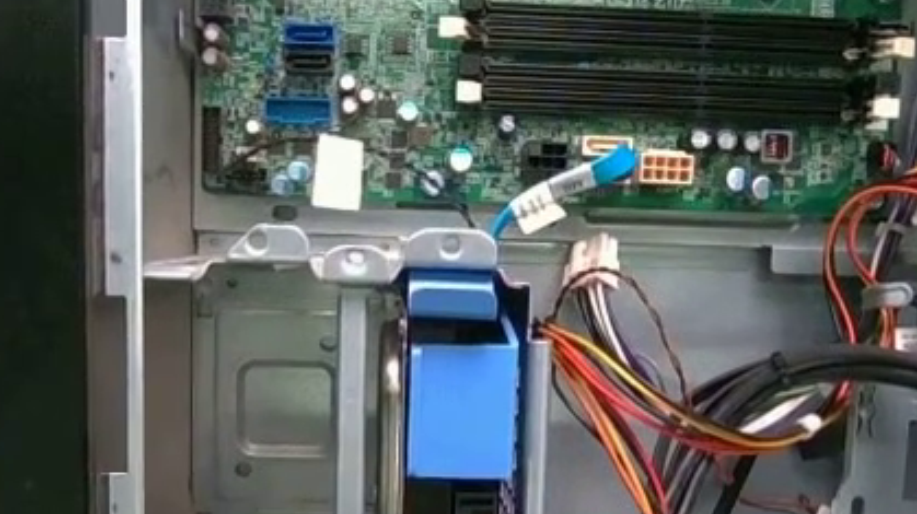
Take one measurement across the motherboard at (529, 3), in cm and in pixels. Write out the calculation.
Real size ≈ 24.5 cm
Endpoints: (198, 3), (900, 3)
Size in pixels = 900 - 198 = 702 px
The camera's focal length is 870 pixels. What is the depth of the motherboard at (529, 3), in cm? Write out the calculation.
Distance from the camera = focal length * real size / size in pixels = 870 * 24.5 / 702 = 30.4 cm
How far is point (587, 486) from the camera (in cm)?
33.1
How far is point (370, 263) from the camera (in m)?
0.163
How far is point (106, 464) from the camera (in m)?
0.155
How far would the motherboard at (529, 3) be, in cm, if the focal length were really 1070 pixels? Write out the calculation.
Distance from the camera = focal length * real size / size in pixels = 1070 * 24.5 / 702 = 37.3 cm
